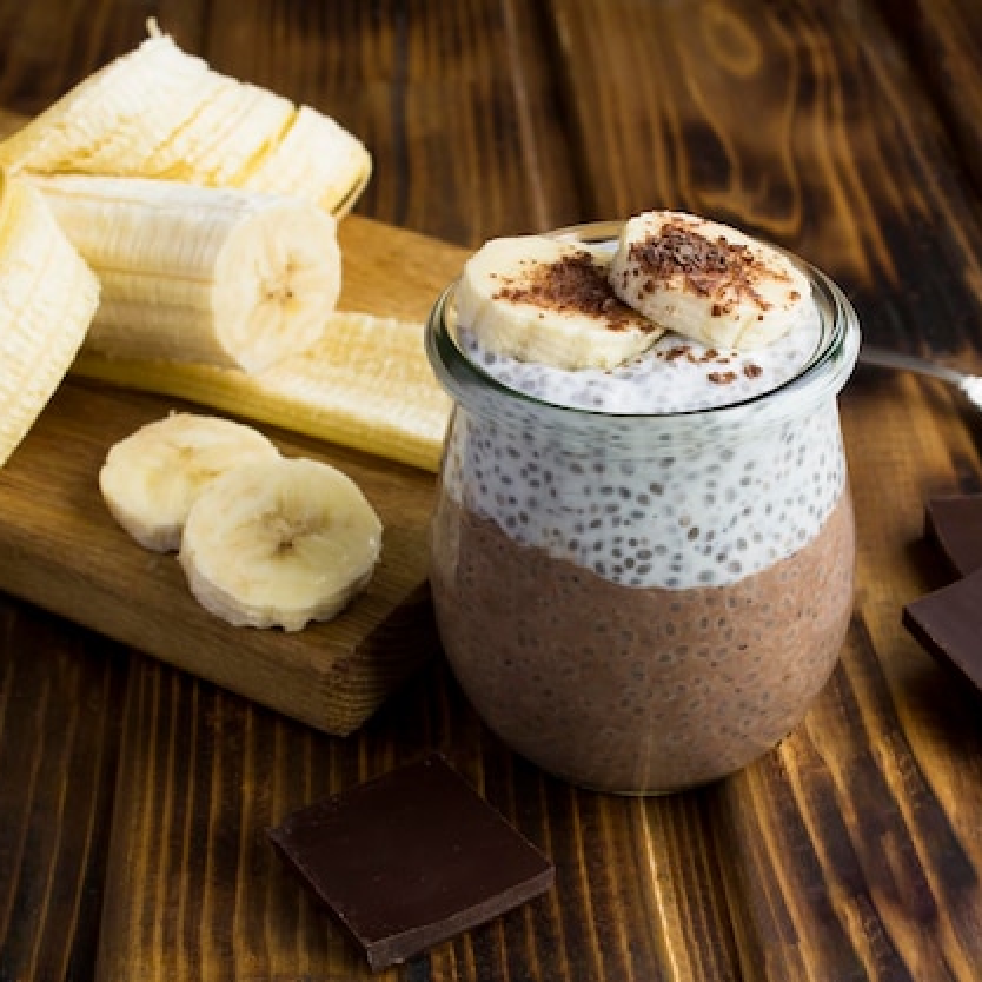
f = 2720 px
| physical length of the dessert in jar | 0.095m |
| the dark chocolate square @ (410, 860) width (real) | 0.033m |
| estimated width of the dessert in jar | 0.068m |
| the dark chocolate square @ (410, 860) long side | 0.047m |
